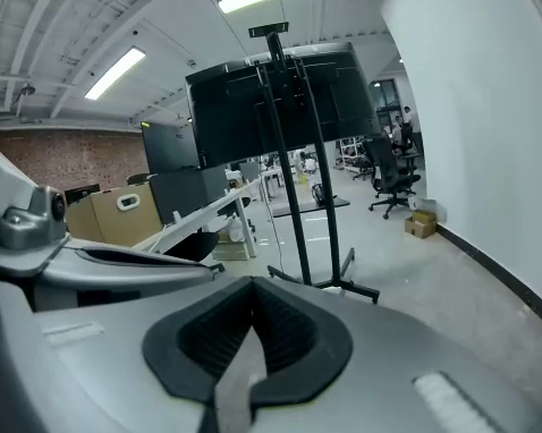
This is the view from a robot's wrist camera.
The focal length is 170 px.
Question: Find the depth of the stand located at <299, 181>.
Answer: 4.67 m or so.

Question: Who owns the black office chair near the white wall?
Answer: Can't tell from the photo

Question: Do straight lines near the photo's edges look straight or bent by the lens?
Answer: Bent by the lens

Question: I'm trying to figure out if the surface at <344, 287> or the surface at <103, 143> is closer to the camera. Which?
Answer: Closer: the surface at <344, 287>

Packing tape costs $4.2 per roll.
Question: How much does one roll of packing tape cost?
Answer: $4.2 per roll

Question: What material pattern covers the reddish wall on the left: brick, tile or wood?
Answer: Brick

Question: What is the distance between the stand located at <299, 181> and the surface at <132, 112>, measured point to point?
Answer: Looks like 4.45 m.

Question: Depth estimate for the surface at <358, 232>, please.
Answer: Somewhere near 1.81 m.

